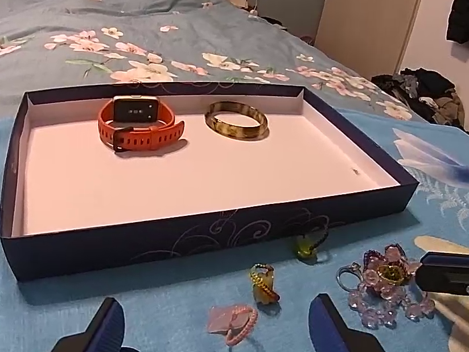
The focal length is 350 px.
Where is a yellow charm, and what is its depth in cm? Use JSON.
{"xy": [263, 286], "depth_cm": 17.4}
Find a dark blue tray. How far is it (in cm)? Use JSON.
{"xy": [155, 255], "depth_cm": 18.9}
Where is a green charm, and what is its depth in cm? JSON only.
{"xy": [306, 246], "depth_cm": 21.4}
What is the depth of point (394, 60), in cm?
180.7
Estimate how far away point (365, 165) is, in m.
0.31
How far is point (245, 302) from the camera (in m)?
0.18
